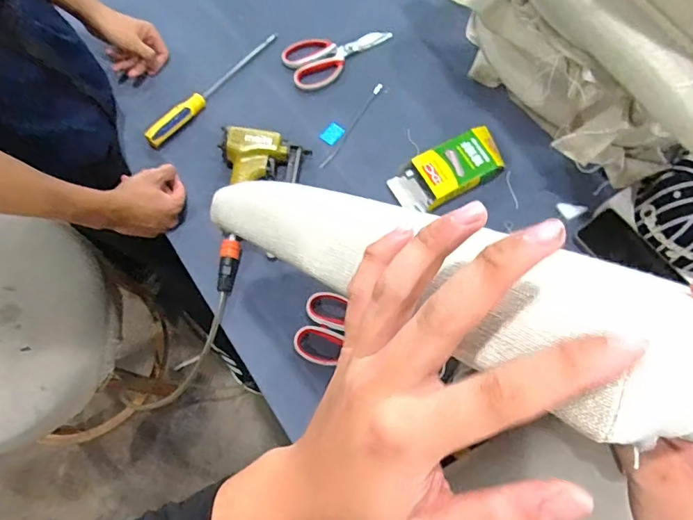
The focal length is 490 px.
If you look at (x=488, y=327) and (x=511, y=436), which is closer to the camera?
(x=488, y=327)

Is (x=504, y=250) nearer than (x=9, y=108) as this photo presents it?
Yes

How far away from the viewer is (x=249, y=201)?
1.532ft

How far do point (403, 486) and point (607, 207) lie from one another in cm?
68.6

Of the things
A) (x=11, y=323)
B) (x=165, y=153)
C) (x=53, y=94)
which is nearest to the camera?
(x=53, y=94)

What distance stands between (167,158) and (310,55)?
11.78 inches

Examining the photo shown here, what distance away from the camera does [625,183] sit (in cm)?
72.9

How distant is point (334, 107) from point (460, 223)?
65.8cm

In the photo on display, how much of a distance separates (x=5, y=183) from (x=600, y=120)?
74.5 centimetres

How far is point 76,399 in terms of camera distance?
895 millimetres

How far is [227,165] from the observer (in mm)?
786

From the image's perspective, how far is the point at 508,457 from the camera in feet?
1.817

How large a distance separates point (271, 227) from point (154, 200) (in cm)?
38.4

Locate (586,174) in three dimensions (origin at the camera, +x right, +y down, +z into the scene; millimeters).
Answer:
(362, -129, 746)

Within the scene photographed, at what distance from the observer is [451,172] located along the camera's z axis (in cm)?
74.2

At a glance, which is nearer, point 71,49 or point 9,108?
point 9,108

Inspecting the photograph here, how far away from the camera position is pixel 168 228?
0.747 metres

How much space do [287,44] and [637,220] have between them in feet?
2.098

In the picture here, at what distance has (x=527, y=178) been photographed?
0.768 meters

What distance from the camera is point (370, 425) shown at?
0.206 meters

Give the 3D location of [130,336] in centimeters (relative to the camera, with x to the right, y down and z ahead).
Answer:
(-63.8, 22.5, 145.8)

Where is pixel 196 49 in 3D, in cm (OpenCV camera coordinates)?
(-26.3, -36.9, 86.5)

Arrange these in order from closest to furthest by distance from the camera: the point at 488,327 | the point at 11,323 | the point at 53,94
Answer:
the point at 488,327
the point at 53,94
the point at 11,323
